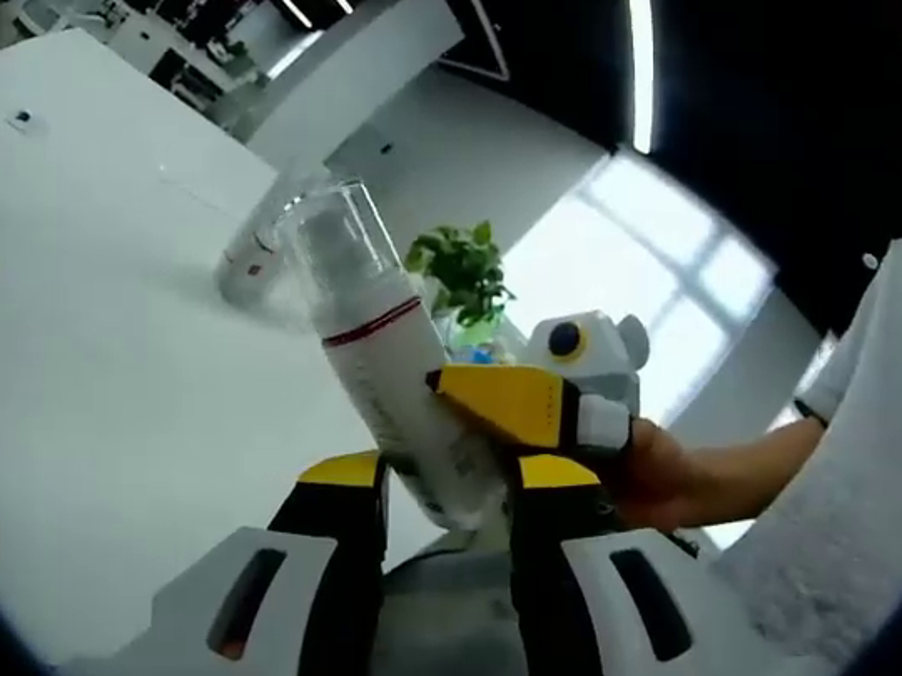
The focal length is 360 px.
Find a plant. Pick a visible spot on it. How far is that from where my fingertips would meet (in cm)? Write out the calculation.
Where the fingertips would meet: at (443, 430), depth ~ 12.4 cm
Plant: at (456, 256), depth ~ 113.3 cm
Forward = object depth - fingertip depth = 113.3 - 12.4 = 100.9 cm
Right of the fingertips ~ 2.2 cm
Down from the fingertips ~ -17.2 cm
Total distance = sqrt(forward**2 + right**2 + down**2) = sqrt(100.9**2 + 2.2**2 + (-17.2)**2) = 102.4 cm
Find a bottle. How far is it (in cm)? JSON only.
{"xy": [371, 319], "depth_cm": 9.2}
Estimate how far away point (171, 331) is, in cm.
24.1
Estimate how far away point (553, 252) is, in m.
2.591
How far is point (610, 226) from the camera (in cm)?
248.8
